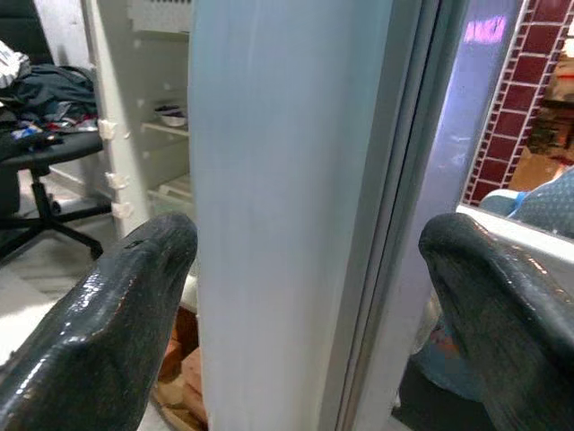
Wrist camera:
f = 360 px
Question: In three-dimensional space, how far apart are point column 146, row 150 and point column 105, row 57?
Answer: 0.233 metres

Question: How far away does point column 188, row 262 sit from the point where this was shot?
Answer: 0.092 metres

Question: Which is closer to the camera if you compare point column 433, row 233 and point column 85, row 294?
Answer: point column 85, row 294

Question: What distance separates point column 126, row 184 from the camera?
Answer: 0.891 metres

